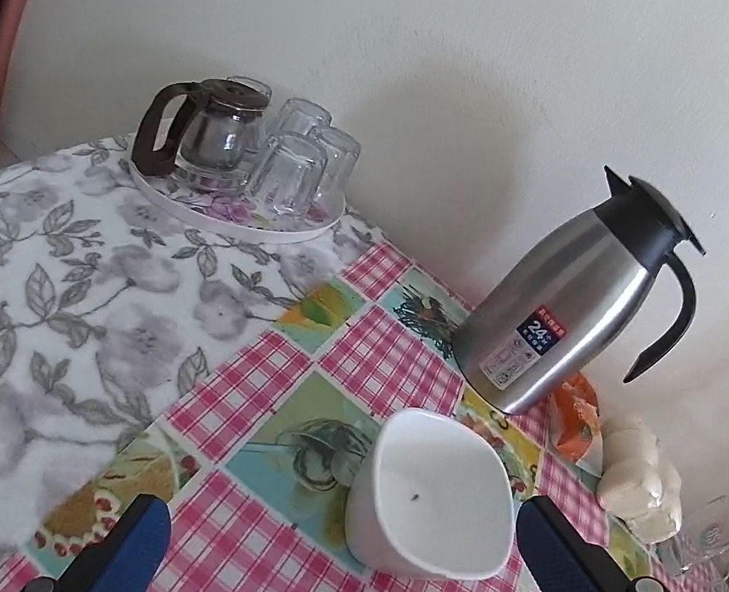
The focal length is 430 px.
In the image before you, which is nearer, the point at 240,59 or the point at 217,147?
the point at 217,147

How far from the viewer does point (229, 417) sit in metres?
0.265

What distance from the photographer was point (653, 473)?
37.7 centimetres

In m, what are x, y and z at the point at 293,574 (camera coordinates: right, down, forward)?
(-0.041, 0.160, 0.206)

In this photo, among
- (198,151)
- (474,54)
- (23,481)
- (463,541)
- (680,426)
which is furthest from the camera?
(680,426)

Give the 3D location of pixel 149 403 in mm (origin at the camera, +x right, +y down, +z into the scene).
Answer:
(-138, 64, 241)

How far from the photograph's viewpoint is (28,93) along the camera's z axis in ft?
2.586

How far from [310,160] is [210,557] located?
0.352 metres

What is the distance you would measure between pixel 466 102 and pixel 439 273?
23.5 centimetres

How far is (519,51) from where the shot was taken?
43.5cm

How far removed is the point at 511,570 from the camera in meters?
0.280

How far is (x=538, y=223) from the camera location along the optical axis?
0.506 metres

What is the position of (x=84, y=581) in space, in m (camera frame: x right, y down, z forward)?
(-0.054, 0.052, 0.054)

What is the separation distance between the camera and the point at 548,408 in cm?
48.4

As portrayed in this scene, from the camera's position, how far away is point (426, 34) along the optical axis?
469 millimetres

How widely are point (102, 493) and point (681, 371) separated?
0.666m

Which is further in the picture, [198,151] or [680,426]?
[680,426]

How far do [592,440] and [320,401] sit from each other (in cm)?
32.1

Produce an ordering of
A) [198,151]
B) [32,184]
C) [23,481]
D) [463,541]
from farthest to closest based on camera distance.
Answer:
[198,151], [32,184], [463,541], [23,481]

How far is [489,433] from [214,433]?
26.4 cm

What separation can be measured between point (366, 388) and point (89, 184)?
0.345m

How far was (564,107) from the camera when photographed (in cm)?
43.9

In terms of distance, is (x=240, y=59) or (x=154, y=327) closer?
(x=154, y=327)
